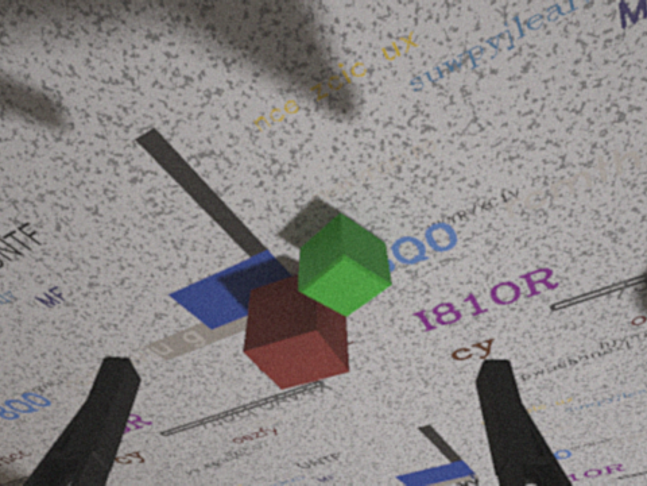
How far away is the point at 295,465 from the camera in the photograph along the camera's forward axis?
1.292 feet

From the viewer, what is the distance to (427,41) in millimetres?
160

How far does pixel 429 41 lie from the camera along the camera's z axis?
0.160m

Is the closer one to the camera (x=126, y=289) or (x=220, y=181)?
(x=220, y=181)

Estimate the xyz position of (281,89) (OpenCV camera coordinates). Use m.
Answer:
(-0.015, -0.055, 0.171)

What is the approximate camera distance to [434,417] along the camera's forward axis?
342mm

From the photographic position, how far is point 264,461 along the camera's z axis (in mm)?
387

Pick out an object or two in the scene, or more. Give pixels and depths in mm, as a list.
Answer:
- cube [344, 266]: 193 mm
- block [294, 335]: 211 mm

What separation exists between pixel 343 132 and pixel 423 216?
0.056 metres

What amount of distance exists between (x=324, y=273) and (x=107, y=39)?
11.3cm

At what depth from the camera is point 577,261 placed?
0.233 meters

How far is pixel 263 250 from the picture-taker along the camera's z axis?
0.226 meters

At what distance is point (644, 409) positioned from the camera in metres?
0.338

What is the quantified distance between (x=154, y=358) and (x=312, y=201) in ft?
0.496

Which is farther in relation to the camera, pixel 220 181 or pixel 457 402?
pixel 457 402

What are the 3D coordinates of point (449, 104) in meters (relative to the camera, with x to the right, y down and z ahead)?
(0.047, -0.051, 0.176)

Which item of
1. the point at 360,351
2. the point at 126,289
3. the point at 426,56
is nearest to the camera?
the point at 426,56

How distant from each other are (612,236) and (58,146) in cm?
24.3
